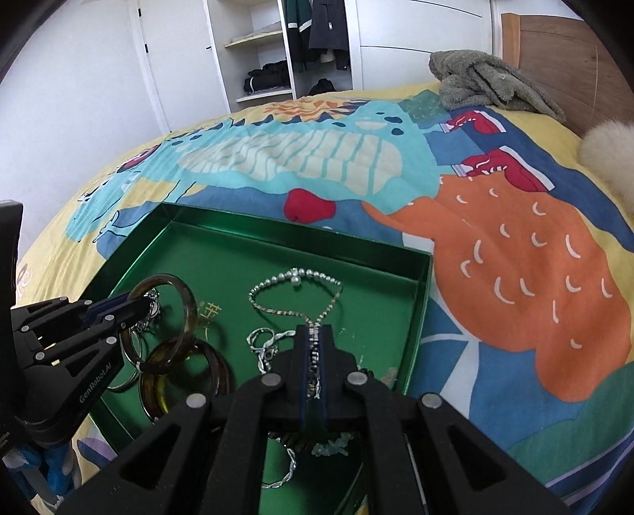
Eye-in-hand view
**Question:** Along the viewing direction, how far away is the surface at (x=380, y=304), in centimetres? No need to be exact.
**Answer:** Approximately 17 cm.

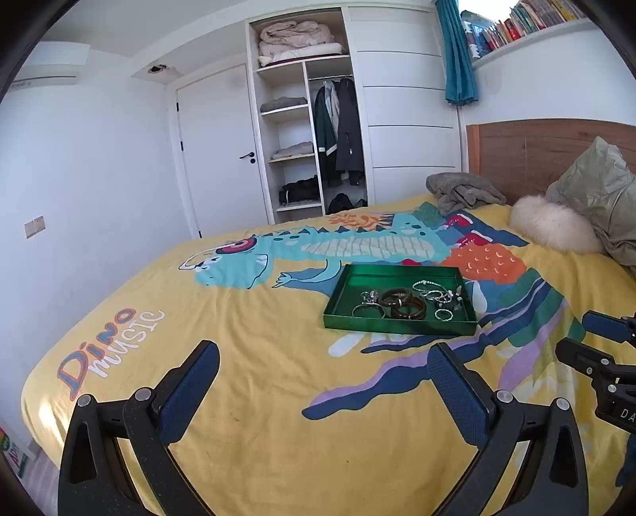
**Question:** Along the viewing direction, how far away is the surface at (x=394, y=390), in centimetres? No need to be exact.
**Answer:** Approximately 32 cm.

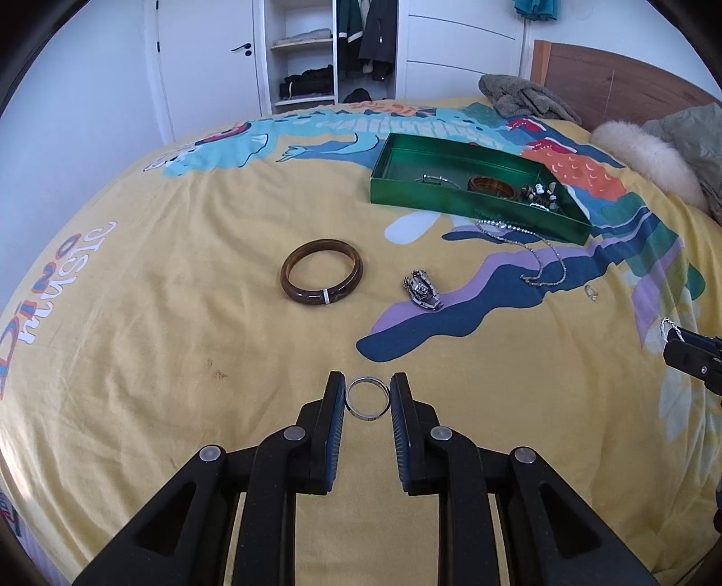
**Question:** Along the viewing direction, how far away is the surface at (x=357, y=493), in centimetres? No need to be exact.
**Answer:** Approximately 13 cm.

